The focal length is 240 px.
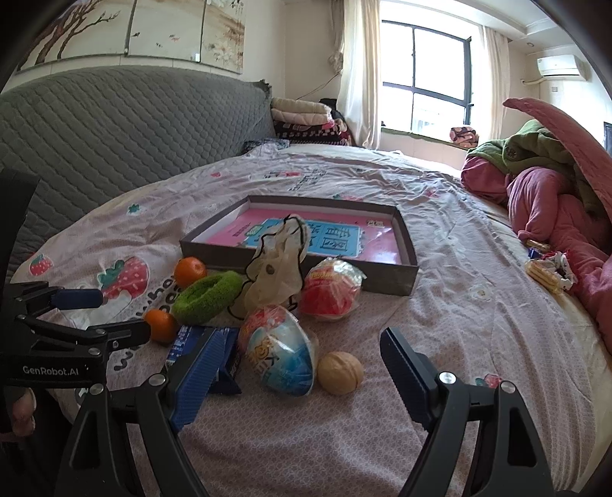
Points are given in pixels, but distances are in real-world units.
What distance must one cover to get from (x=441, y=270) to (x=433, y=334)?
0.14 metres

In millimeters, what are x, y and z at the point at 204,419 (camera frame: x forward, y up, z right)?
(130, -107, -70)

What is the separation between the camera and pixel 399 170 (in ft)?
2.74

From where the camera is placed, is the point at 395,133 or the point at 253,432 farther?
the point at 395,133

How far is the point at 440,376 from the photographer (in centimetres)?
6.7

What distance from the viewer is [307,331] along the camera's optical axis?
0.668ft

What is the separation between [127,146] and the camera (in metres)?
0.59

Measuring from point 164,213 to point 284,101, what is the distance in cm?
181.6

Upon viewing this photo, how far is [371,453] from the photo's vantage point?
0.11m

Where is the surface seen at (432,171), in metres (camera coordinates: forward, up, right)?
(0.872, 0.432, 0.576)

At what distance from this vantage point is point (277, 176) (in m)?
0.69

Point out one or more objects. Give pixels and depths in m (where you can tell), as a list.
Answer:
- green fuzzy ring (206, 290)
- walnut (340, 373): 0.148 m
- shallow grey box (388, 275): 0.240 m

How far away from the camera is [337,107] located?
224.6 centimetres

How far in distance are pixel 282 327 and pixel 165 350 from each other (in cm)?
12.1

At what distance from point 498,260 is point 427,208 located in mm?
238

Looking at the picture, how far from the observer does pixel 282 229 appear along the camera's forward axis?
20.0cm

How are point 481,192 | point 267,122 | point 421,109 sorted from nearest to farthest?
point 481,192 → point 267,122 → point 421,109

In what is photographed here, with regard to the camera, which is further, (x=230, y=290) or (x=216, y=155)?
(x=216, y=155)
